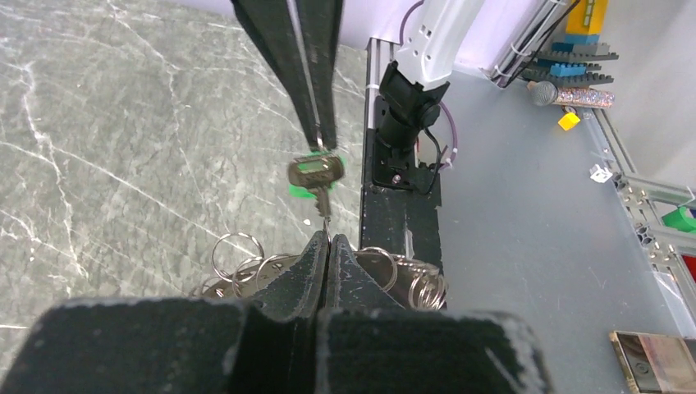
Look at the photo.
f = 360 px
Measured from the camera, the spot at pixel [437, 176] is 57.9 cm away.
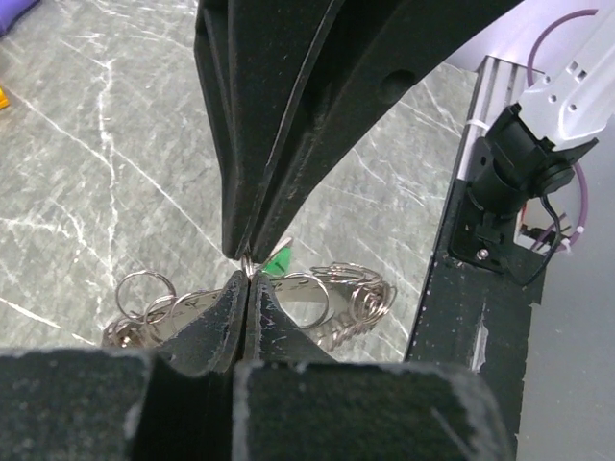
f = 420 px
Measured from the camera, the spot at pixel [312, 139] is 10.6 cm away.
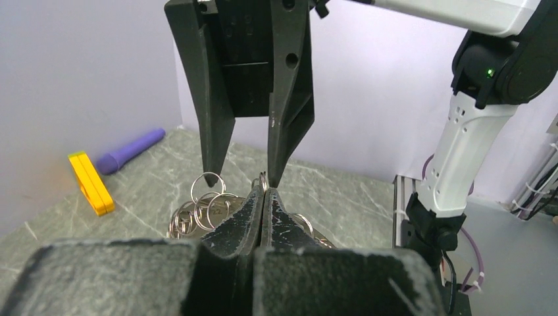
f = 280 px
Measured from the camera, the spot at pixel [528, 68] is 30.1 cm away.
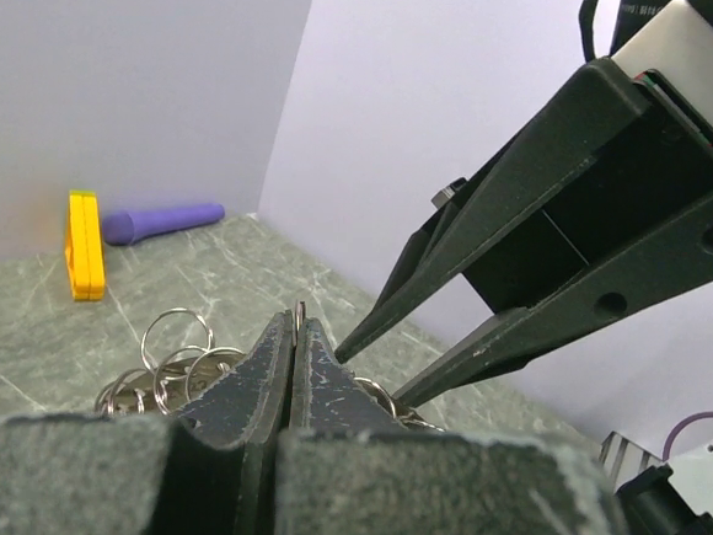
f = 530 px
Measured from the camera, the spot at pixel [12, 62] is 55.3 cm away.
